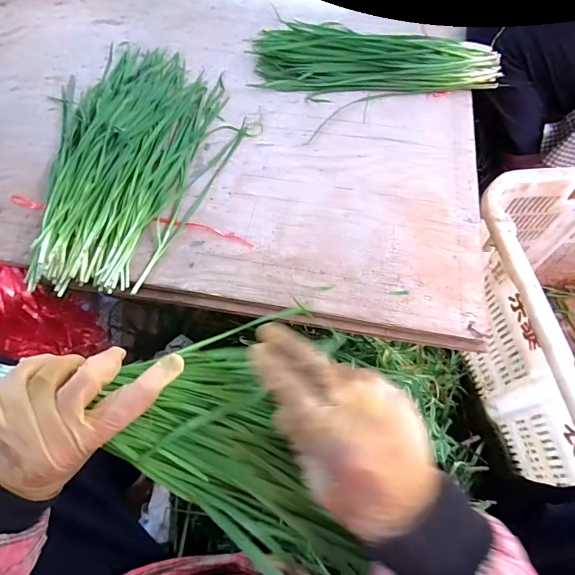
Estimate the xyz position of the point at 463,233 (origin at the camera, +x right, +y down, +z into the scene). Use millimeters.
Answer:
(239, -74, 518)

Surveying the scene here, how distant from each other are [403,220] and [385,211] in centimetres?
2.7

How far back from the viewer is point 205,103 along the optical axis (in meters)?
0.637

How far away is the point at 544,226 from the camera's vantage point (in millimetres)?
730

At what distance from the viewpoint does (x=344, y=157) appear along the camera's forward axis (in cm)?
58.6

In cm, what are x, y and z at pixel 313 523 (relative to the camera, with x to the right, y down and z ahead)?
(1.8, 16.6, 26.9)

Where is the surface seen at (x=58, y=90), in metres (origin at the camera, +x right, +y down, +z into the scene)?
(-0.392, -0.337, 0.653)

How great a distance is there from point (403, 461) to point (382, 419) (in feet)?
0.083

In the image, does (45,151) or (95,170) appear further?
(45,151)

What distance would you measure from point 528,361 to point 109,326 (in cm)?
80.8

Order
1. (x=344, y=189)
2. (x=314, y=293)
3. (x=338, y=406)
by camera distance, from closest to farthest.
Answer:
(x=338, y=406) < (x=314, y=293) < (x=344, y=189)

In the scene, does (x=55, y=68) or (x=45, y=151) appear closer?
(x=45, y=151)

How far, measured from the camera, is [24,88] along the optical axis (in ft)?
2.146

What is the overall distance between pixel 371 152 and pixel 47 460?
554 millimetres

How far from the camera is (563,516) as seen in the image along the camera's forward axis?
35.3 centimetres

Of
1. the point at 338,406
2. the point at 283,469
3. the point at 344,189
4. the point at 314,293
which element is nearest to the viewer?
the point at 338,406

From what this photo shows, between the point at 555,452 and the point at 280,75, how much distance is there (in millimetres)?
723

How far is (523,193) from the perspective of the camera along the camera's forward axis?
643mm

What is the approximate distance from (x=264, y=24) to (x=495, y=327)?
71.0 centimetres

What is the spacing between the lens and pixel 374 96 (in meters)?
0.650

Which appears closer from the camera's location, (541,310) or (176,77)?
(541,310)

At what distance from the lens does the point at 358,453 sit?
0.213 metres

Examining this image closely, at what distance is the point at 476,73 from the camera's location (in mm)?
622
